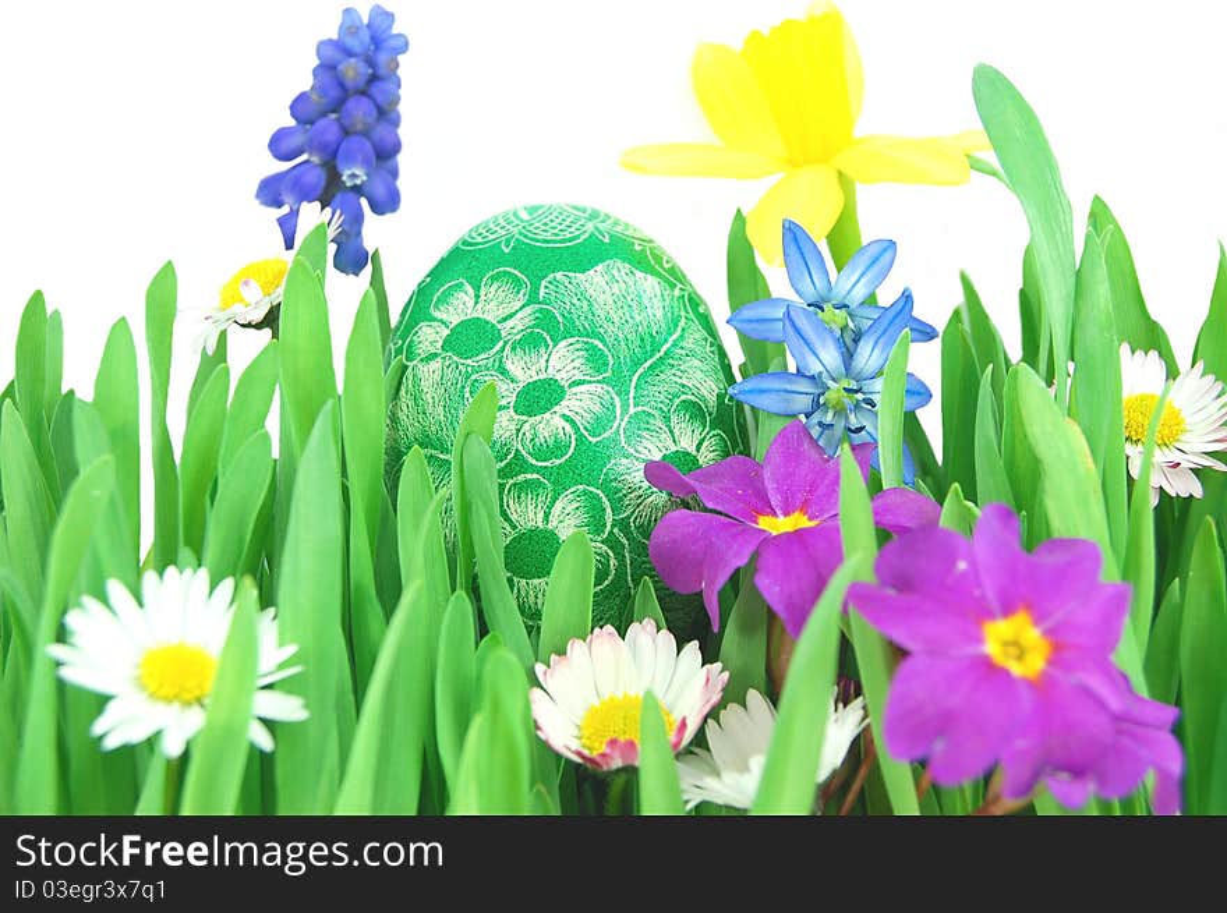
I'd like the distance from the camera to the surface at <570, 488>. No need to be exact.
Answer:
Approx. 29cm
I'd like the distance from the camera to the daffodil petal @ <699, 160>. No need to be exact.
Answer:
Approx. 30cm
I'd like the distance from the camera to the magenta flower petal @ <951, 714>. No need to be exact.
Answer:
Approx. 21cm
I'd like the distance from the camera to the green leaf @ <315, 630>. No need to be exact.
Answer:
Approx. 24cm
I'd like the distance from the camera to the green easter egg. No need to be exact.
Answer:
Approx. 29cm
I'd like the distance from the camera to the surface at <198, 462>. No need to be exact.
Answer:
Approx. 28cm
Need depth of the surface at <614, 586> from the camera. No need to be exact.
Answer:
Approx. 29cm
